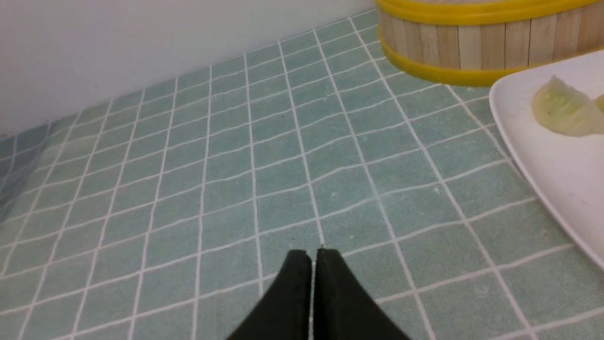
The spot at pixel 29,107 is 26 mm above the table.
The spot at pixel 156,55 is 34 mm above the table.
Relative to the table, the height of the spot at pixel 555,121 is 16 mm.
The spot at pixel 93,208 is 0 mm above the table.
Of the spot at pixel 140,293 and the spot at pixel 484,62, the spot at pixel 140,293 is lower.
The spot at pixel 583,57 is 23 mm above the table.
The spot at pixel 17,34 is 115 mm above the table.
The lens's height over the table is 231 mm.
